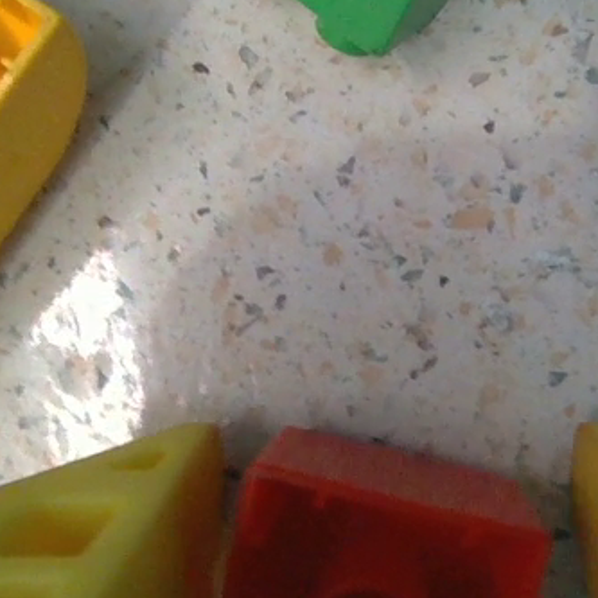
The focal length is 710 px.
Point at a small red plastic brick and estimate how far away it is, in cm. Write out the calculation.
Pixel: (356, 532)
Endpoints: (237, 526), (541, 526)
Span in the image = 541 - 237 = 304 px
Actual span ~ 3.3 cm
Distance from the camera = focal length * actual span / span in the image = 710 * 3.3 / 304 = 7.7 cm
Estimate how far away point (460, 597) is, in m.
0.079
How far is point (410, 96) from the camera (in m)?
0.100
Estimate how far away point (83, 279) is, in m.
0.099
